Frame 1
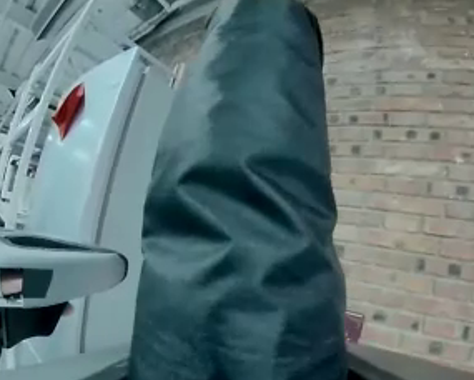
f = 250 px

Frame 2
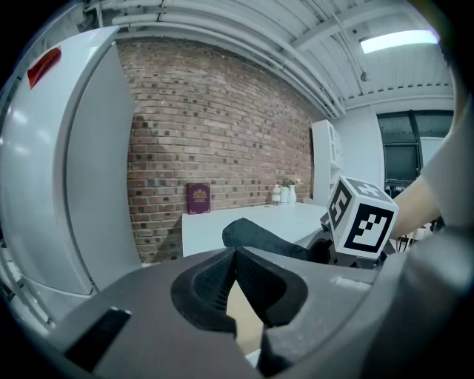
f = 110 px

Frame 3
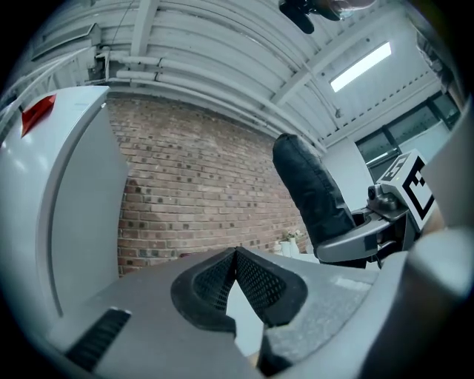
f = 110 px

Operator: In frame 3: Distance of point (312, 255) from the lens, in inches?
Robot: 36.2 inches
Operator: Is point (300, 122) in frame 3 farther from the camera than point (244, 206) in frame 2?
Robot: yes
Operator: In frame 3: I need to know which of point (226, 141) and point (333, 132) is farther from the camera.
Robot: point (333, 132)
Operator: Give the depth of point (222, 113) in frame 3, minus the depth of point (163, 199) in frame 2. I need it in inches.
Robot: 26.4 inches
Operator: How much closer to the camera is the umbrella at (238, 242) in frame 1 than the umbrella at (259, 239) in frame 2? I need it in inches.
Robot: 4.3 inches
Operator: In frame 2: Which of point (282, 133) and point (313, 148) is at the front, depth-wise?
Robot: point (282, 133)
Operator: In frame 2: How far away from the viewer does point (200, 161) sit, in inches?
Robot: 32.1 inches
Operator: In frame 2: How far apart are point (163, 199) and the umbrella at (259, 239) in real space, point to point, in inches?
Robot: 30.3 inches
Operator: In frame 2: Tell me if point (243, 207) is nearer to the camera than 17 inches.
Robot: no
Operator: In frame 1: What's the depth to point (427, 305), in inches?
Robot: 23.0 inches
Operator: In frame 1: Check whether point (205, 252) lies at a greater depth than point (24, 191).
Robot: no
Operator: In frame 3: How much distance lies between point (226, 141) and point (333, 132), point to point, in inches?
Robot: 120.3 inches
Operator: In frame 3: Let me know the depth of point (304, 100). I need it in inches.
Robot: 59.1 inches
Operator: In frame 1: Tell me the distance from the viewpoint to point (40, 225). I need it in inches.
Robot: 25.9 inches
